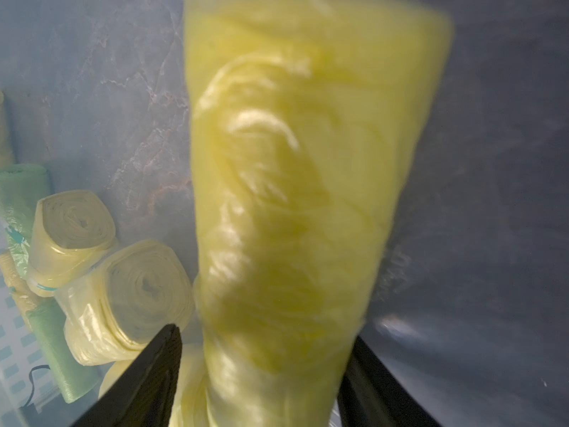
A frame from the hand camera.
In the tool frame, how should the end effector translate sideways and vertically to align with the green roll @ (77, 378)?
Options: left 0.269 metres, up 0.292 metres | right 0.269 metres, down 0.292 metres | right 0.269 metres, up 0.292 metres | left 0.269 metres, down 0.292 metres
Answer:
left 0.269 metres, down 0.292 metres
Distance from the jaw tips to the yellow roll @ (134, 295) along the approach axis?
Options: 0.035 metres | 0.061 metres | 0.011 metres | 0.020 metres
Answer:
0.035 metres
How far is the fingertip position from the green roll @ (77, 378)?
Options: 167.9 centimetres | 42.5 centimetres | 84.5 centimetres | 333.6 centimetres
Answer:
42.5 centimetres
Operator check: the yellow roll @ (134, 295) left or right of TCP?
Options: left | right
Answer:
left
